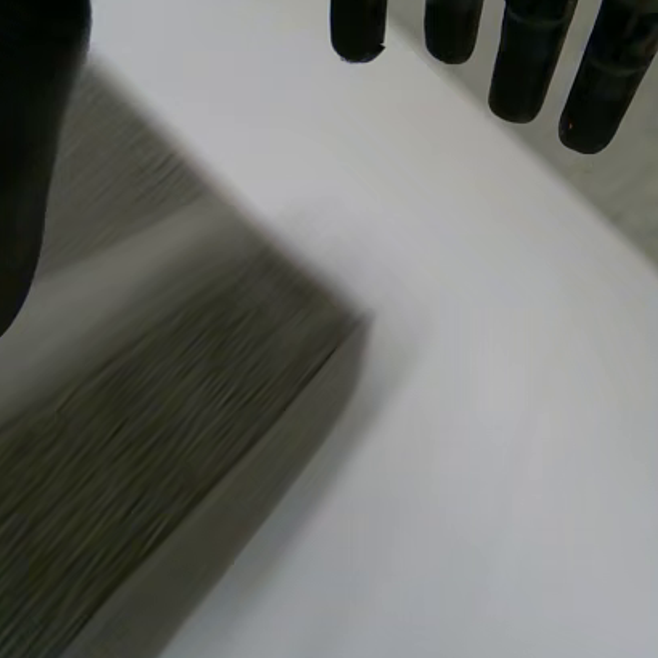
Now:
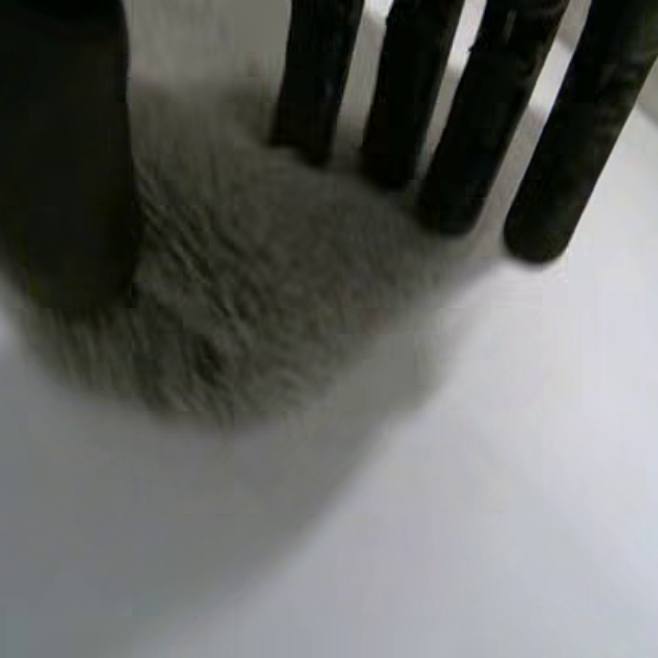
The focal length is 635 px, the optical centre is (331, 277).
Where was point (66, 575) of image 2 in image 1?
out of view
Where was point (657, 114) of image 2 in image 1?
[398, 14]
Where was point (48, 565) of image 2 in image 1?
out of view
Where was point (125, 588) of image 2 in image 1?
out of view
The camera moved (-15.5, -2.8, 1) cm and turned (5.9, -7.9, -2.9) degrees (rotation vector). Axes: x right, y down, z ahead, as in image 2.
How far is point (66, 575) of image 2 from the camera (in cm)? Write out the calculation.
Match in image 1: out of view, so can't triangulate
Depth ≈ 11.0 cm
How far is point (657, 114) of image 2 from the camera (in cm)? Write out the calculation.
Match in image 1: (398, 14)
Lens distortion: small
Without the rotation = (398, 14) rotated by (-5.9, 7.9, 2.9) degrees = (496, 88)
Disparity in x = 496 − 657 = -161 px
Pixels from centre = 496 − 331 = 165 px
Depth = (focal length × move right − pixels from centre × move ahead) / disparity = (635 × (-15.5) − 165 × 1) / (-161) = (-9842.5 − 165) / (-161) = -10007.5 / (-161) = 62.2 cm
